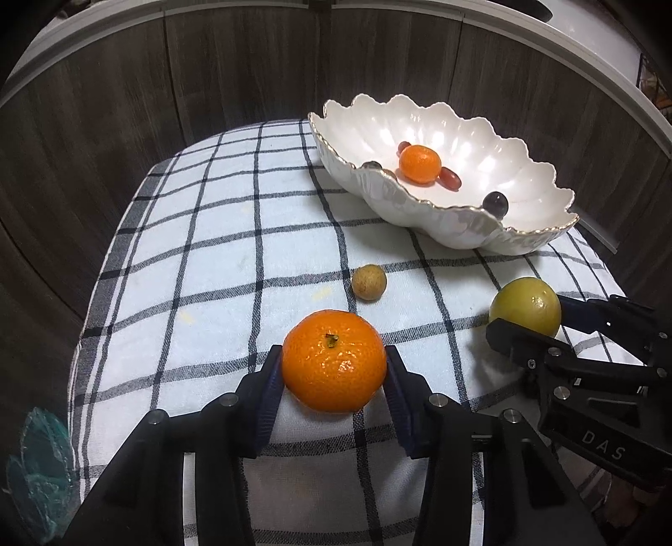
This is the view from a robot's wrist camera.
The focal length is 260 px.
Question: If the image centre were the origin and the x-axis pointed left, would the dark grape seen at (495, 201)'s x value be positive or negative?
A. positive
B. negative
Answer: B.

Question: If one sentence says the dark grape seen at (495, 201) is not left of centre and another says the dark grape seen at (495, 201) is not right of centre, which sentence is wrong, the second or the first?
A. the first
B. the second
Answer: B.

